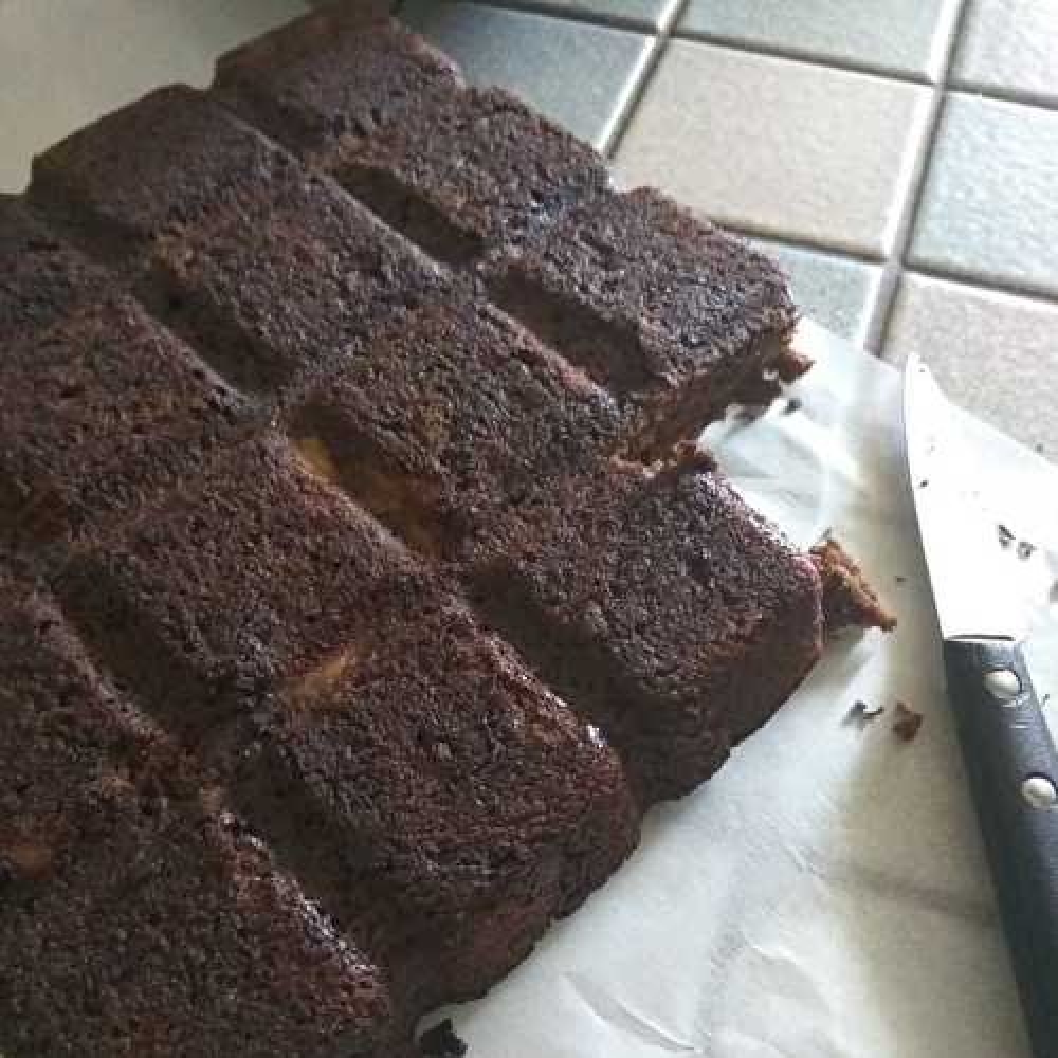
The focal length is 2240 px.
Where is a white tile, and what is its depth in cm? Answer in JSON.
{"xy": [777, 144], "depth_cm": 65.4}
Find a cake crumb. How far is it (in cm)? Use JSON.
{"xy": [847, 591], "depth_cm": 54.1}
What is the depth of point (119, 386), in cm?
53.2
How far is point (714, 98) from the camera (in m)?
0.668
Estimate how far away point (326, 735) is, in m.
0.488
